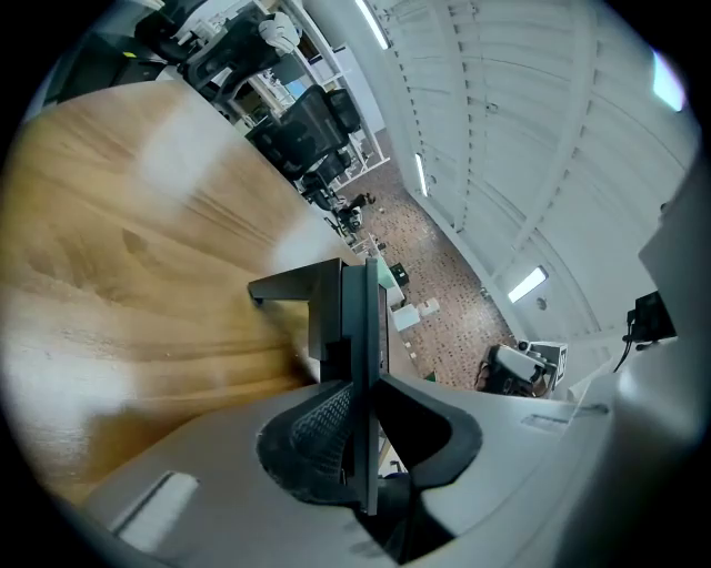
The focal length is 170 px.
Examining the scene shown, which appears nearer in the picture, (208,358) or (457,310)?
(208,358)

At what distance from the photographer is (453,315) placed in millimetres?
3094

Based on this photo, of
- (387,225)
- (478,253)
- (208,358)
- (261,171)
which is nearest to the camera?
(208,358)

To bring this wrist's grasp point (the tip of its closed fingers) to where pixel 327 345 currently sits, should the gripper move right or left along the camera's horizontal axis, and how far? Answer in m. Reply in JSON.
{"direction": "left", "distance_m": 0.027}

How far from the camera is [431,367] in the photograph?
2905 millimetres

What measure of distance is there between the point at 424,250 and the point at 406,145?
2563 mm

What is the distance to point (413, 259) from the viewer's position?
3723 mm

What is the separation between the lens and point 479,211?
2606 mm

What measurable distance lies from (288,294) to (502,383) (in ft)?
0.960

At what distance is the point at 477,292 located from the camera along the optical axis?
307.3 centimetres

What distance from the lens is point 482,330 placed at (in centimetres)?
282.3

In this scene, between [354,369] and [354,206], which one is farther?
[354,206]

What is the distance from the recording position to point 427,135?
2536 mm

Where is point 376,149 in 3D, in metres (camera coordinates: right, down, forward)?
(0.358, -2.730, 2.779)

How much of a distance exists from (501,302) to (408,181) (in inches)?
151.04

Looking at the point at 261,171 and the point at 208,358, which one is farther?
the point at 261,171

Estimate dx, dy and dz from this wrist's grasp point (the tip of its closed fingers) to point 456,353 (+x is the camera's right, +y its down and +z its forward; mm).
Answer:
(1888, 1255, 2743)

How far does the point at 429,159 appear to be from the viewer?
9.919 feet

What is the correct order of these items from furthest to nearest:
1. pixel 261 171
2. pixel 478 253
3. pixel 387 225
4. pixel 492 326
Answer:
pixel 387 225
pixel 478 253
pixel 492 326
pixel 261 171

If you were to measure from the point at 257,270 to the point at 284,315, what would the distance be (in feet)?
0.184

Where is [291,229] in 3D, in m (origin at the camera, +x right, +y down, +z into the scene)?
(-0.115, -0.099, 0.271)

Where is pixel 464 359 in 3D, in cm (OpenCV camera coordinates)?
(205.8, 143.1, 276.0)

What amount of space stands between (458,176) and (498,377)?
3.328 metres

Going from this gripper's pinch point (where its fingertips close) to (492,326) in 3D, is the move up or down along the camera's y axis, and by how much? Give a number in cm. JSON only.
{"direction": "down", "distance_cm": 76.0}

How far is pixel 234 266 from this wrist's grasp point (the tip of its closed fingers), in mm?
142

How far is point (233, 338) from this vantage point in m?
0.103

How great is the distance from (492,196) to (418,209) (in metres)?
2.193
